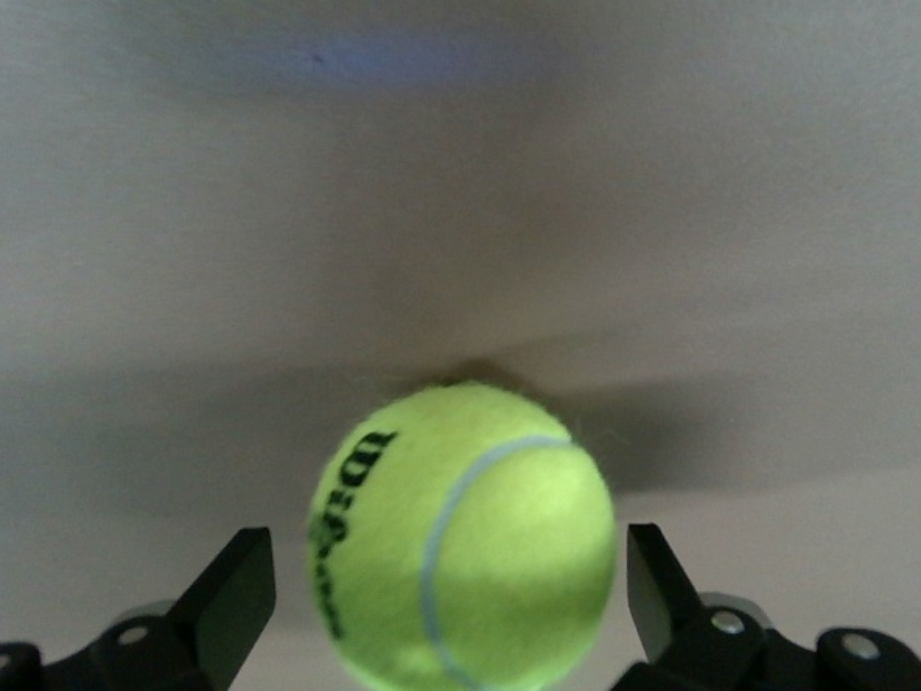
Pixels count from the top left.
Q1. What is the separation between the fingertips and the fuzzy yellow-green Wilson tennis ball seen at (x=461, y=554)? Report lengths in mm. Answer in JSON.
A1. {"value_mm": 50}

